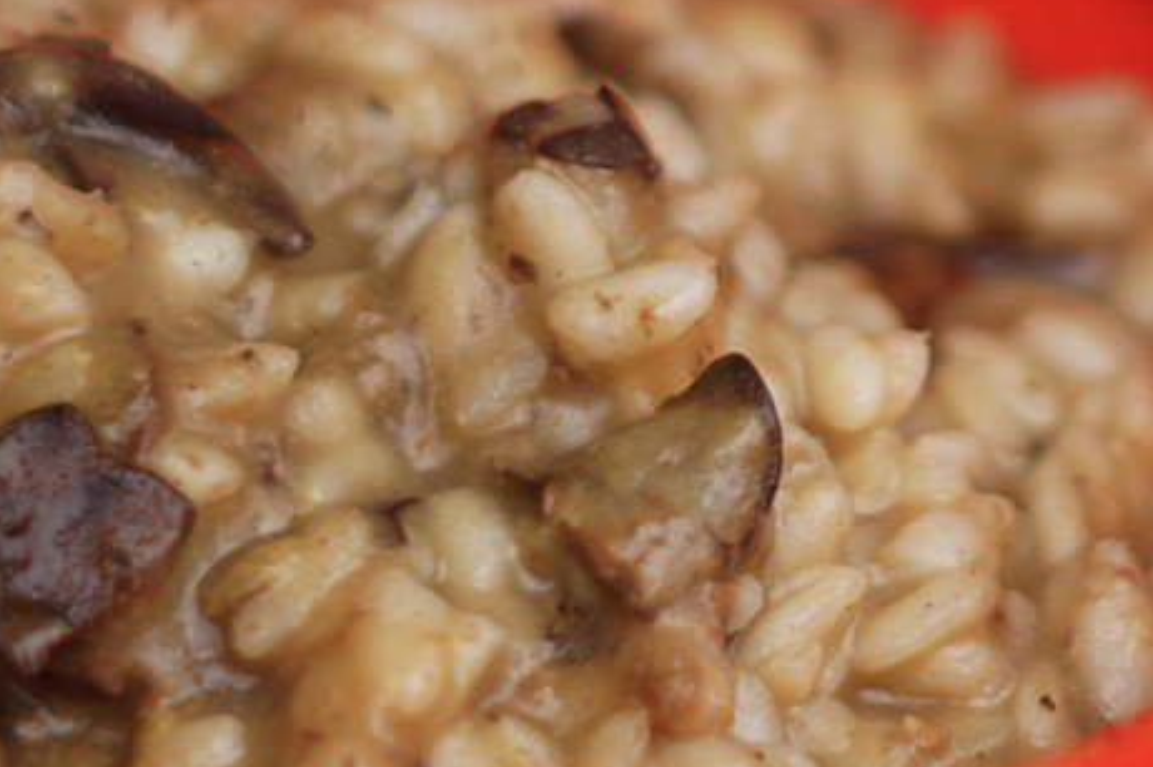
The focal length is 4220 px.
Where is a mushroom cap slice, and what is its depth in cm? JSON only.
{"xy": [675, 487], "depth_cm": 21.9}
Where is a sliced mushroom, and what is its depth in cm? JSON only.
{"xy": [116, 134], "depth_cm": 22.7}
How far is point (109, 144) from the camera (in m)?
0.23
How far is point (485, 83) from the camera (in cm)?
24.1
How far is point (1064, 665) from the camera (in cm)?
23.1
